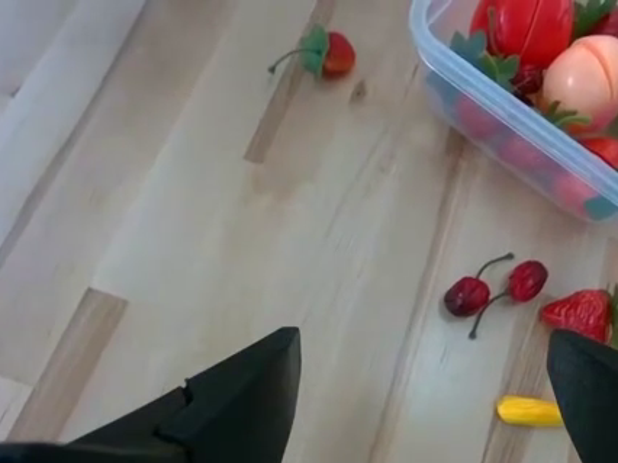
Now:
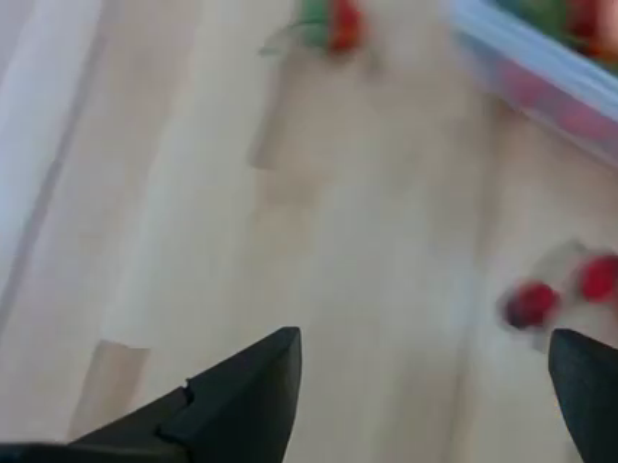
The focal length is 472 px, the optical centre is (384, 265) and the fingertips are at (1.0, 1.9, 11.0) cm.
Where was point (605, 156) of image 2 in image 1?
[537, 186]
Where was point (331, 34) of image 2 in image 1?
[323, 64]
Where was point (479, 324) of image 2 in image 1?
[422, 312]
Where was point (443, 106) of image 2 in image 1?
[411, 130]
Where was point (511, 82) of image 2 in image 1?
[466, 118]
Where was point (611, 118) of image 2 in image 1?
[545, 153]
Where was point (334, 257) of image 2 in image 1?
[307, 242]
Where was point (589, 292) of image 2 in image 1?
[517, 292]
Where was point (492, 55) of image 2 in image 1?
[452, 94]
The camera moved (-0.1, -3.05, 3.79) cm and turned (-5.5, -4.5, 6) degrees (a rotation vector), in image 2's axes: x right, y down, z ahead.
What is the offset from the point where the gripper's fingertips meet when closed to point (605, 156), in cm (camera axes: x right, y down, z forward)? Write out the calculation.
Match in image 1: (537, 186)
Lens distortion: small
Without the rotation = (537, 186) rotated by (5.5, 4.5, -6) degrees = (571, 117)
Disparity in y = 117 - 156 = -39 px
Pixels from centre = 117 - 265 = -148 px
Depth = (focal length · move down - pixels from centre · move ahead) / disparity = (472 · (-3.05) - (-148) · 3.79) / (-39) = (-1439.6 - (-560.92)) / (-39) = -878.68 / (-39) = 22.5 cm
Right of the camera ≈ 10.7 cm
Down from the camera ≈ -5.3 cm
From the fingertips = (right, down, depth) - fingertips = (10.7, -5.3, 22.5) - (1.0, 1.9, 11.0) = (9.7, -7.2, 11.5) cm
Between the fingers? no
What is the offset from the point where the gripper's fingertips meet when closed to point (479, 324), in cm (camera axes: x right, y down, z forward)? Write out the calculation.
Match in image 1: (422, 312)
Lens distortion: small
Without the rotation = (422, 312) rotated by (5.5, 4.5, -6) degrees = (462, 261)
Disparity in y = 261 - 324 = -63 px
Pixels from centre = 261 - 265 = -4 px
Depth = (focal length · move down - pixels from centre · move ahead) / disparity = (472 · (-3.05) - (-4) · 3.79) / (-63) = (-1439.6 - (-15.16)) / (-63) = -1424.44 / (-63) = 22.6 cm
Right of the camera = (x - centre x) · depth / focal length = (479 - 384) · 22.6 / 472 = 4.5 cm
Down from the camera = (y - centre y) · depth / focal length = (324 - 265) · 22.6 / 472 = 2.8 cm
From the fingertips = (right, down, depth) - fingertips = (4.5, 2.8, 22.6) - (1.0, 1.9, 11.0) = (3.5, 0.9, 11.6) cm
Between the fingers? no
